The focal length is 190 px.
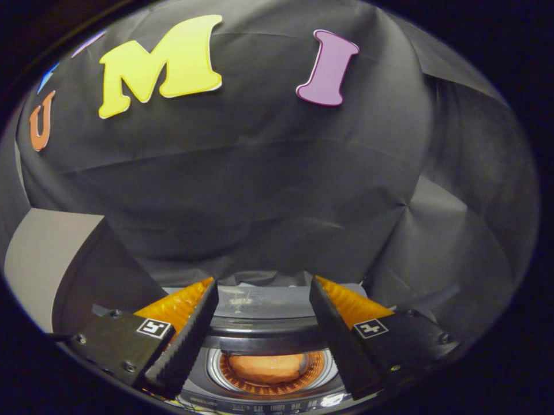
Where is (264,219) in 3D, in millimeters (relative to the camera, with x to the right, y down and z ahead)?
(-41, 47, 628)

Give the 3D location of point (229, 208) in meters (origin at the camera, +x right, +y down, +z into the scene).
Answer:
(-0.147, 0.004, 0.572)

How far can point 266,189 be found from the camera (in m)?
0.548

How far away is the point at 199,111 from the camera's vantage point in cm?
35.3

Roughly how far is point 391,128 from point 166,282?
123.4cm

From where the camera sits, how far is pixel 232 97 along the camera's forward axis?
1.148 feet

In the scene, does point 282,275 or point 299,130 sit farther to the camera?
point 282,275

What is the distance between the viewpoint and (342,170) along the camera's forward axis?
52.3cm

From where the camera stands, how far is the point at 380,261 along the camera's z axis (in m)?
0.627

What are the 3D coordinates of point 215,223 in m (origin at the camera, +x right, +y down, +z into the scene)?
(-0.204, 0.060, 0.603)

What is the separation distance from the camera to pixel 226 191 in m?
0.526

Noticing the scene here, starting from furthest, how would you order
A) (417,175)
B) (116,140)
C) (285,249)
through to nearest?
(285,249)
(417,175)
(116,140)

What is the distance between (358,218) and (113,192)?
80.8cm

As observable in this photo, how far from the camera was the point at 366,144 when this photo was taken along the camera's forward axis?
0.471 m

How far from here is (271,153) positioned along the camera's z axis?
47.2cm

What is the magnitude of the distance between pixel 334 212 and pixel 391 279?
1.213 ft

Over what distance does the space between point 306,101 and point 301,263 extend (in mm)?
684

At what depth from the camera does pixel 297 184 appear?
0.550 metres

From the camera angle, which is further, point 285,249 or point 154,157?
point 285,249

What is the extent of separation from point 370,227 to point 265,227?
370 millimetres

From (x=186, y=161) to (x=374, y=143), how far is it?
518 mm

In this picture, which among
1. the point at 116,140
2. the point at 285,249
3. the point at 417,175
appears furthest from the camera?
the point at 285,249
